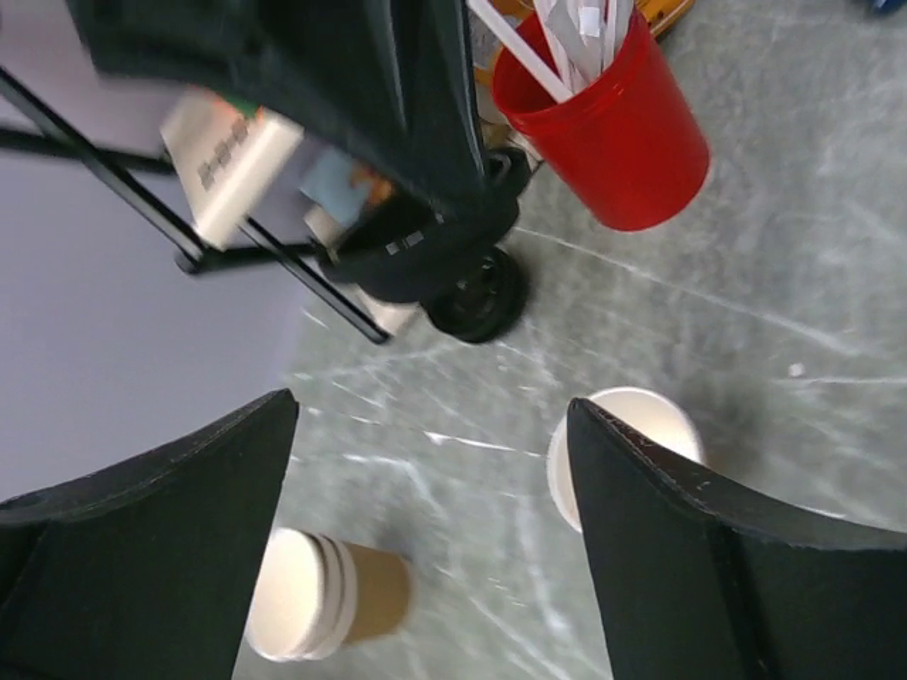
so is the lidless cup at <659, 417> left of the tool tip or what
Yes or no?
no
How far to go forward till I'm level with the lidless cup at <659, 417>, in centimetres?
approx. 8.7 centimetres
